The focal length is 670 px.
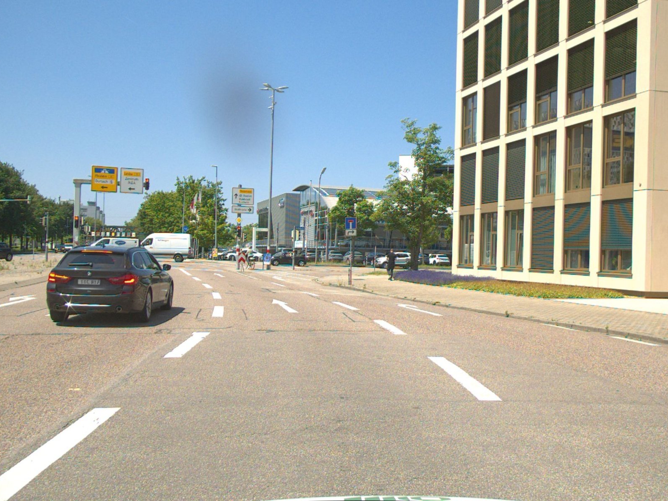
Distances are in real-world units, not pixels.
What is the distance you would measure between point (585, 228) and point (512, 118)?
29.9 feet

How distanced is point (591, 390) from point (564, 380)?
53 cm

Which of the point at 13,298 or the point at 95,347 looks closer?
the point at 95,347

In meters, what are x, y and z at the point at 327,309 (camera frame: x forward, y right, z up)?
(17.90, -0.15, -1.48)

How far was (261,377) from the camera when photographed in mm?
7671

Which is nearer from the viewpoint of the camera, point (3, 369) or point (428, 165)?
point (3, 369)

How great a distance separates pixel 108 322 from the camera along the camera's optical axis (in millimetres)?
13187

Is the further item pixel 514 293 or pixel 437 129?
pixel 437 129

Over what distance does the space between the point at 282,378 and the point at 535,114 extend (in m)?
29.9

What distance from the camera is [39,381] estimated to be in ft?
24.4

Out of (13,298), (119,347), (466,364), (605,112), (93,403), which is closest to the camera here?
(93,403)

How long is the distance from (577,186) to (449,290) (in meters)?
7.79

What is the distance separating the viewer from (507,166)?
3682 centimetres

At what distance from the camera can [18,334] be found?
10959 millimetres

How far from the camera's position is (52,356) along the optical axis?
9.20m

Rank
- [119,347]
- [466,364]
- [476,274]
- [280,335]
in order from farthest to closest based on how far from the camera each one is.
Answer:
1. [476,274]
2. [280,335]
3. [119,347]
4. [466,364]

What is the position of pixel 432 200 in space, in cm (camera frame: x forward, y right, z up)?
(5359, 791, 381)

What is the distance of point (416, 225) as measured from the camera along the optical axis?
5354 centimetres

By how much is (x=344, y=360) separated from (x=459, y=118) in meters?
35.3

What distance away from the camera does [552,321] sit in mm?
16999

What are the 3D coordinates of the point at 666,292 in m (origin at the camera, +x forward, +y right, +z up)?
(26.55, 13.32, -1.60)

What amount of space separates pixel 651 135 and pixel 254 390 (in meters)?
24.2

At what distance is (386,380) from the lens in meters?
7.57
